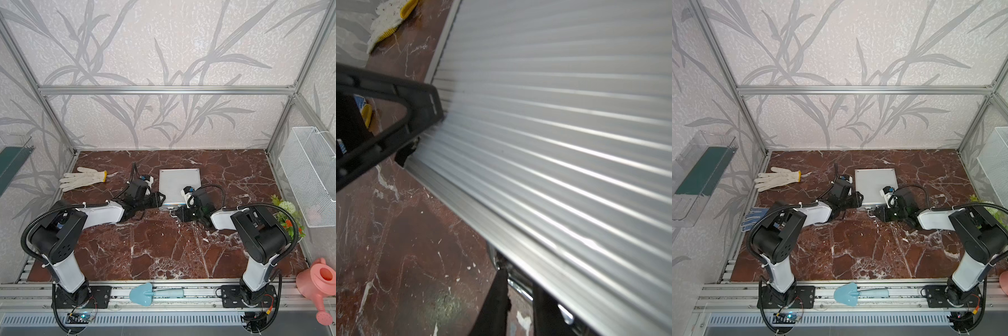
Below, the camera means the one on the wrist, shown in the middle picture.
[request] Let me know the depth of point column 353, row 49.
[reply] 0.523 m
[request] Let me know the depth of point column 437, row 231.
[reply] 0.181 m
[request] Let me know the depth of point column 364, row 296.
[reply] 0.243 m
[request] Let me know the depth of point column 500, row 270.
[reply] 0.090 m
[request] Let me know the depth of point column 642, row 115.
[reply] 0.045 m
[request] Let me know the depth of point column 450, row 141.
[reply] 0.090 m
